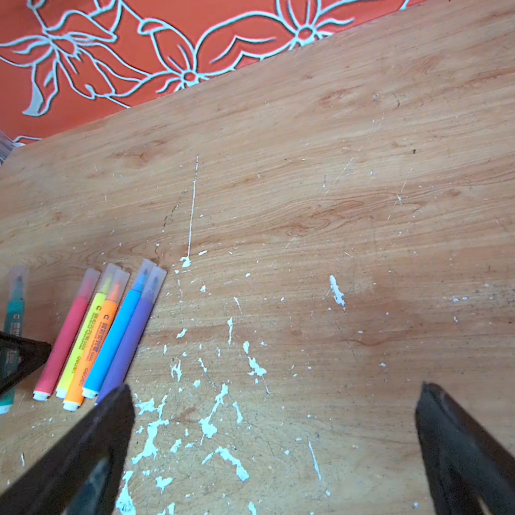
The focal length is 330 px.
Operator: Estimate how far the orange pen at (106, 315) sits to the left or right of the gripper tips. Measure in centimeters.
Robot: 17.7 cm left
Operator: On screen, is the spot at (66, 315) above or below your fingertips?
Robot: above
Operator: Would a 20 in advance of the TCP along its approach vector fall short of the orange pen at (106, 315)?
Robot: no
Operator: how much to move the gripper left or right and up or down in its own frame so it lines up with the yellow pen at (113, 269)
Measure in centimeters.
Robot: 18.8 cm left and 14.8 cm down
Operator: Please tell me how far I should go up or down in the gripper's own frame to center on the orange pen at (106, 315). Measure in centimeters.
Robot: 16.5 cm down
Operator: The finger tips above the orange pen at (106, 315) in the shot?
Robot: no
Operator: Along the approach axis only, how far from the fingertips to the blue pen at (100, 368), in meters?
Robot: 0.162 m
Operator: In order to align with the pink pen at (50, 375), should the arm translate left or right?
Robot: left
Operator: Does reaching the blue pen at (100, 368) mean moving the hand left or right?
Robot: left
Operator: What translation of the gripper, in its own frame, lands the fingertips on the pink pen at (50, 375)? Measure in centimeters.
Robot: 22.9 cm left, 20.8 cm down and 17.7 cm forward
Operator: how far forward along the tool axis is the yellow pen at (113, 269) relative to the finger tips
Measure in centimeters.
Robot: 26.5 cm
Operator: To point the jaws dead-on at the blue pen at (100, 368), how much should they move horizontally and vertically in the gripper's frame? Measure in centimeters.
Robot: 16.5 cm left and 18.2 cm down
